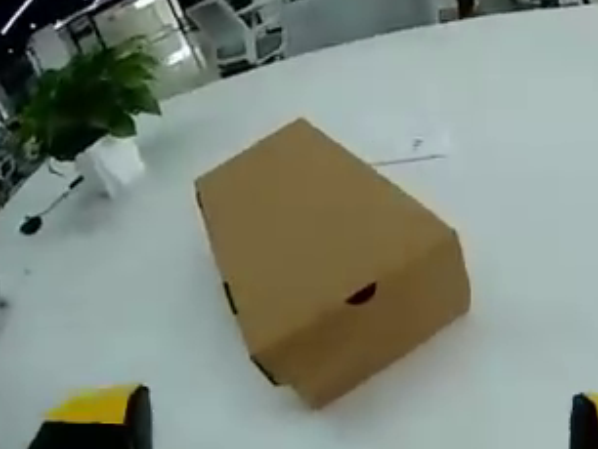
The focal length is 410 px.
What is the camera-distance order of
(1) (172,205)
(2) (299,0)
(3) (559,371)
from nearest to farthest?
(3) (559,371) → (1) (172,205) → (2) (299,0)

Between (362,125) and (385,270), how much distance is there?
413 millimetres

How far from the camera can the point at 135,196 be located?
0.801m

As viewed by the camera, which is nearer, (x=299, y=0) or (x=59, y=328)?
(x=59, y=328)

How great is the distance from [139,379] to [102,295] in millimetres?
210

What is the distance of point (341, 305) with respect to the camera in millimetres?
253

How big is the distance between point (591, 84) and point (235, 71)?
2.596 meters

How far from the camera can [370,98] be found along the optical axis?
0.690m

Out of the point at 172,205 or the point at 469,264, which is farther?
the point at 172,205

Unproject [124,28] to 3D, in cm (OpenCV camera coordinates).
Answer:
(-281.8, -302.4, 552.3)

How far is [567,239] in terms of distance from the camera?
311 mm

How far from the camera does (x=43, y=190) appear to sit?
4.222 feet

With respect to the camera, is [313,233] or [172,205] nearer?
[313,233]

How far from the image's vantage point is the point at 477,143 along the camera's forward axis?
472mm

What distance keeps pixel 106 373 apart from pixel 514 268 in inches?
17.77

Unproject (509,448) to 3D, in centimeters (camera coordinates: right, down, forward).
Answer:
(13.2, 14.8, 21.4)

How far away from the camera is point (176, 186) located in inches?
29.13

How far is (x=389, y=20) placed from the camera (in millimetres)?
991

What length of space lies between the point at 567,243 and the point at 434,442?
0.209 meters

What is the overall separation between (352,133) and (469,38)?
0.408 m

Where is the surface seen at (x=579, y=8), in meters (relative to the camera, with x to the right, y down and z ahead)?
(0.646, -0.511, 0.702)

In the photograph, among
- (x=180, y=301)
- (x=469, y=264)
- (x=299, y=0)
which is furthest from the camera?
(x=299, y=0)

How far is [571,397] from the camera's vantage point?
21.6 cm
